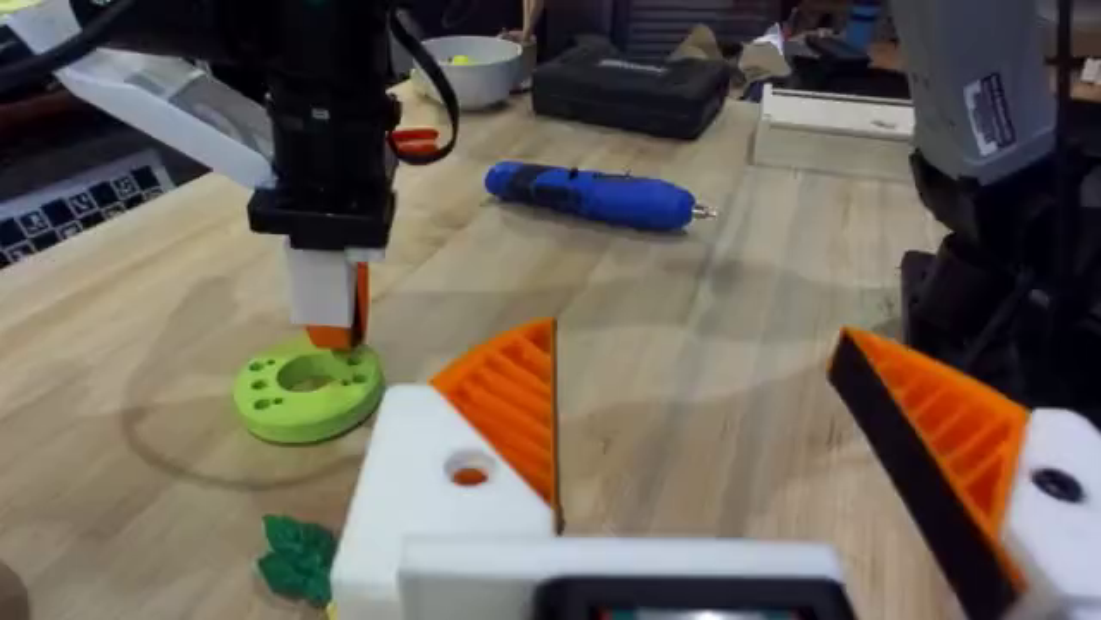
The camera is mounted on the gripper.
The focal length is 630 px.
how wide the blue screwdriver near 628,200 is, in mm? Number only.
43
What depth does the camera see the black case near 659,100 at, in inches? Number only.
30.1
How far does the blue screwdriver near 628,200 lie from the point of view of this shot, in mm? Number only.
573
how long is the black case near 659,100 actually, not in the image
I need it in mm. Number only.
246
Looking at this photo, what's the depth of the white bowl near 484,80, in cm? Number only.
81.4
